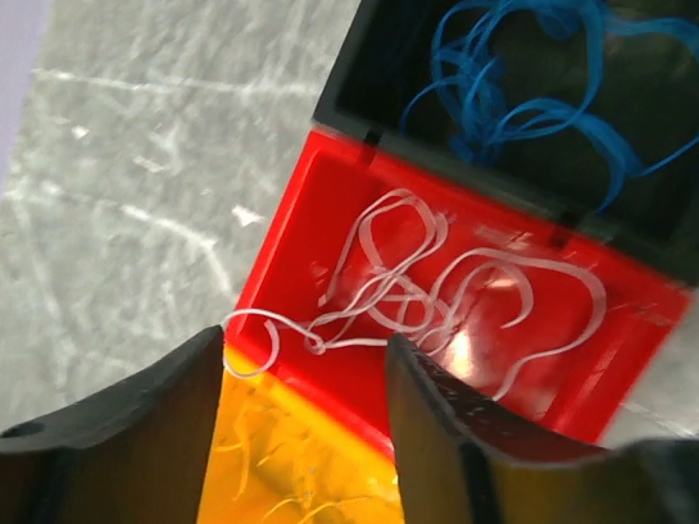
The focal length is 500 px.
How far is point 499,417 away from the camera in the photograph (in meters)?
0.085

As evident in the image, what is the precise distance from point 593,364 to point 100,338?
0.373m

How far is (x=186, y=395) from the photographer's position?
0.108 m

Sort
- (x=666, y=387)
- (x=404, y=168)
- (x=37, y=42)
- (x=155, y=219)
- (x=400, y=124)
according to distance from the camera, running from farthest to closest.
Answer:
(x=37, y=42), (x=155, y=219), (x=400, y=124), (x=666, y=387), (x=404, y=168)

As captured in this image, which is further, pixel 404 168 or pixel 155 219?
pixel 155 219

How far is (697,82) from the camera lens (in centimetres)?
24.1

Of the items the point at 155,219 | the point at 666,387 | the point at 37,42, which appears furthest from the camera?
the point at 37,42

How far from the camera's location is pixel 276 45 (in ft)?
1.126

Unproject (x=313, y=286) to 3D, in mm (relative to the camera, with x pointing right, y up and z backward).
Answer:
(-22, -15, -298)

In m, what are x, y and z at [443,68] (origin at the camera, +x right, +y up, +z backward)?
(0.052, 0.108, -0.285)

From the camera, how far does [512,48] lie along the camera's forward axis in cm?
27.1

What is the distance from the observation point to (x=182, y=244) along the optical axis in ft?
1.234

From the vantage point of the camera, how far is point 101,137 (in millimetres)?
416

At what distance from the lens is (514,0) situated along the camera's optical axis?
0.878 feet

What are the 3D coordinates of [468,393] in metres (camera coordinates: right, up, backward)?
(0.023, -0.025, -0.097)

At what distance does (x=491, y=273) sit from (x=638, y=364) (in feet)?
0.272

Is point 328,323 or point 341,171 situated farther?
point 328,323

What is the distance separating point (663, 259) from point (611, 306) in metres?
0.039

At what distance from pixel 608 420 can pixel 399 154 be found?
0.152 meters

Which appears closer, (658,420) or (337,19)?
(658,420)

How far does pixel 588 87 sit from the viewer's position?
10.14 inches

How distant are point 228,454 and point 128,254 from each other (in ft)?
0.636

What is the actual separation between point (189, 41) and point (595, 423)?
0.364 metres
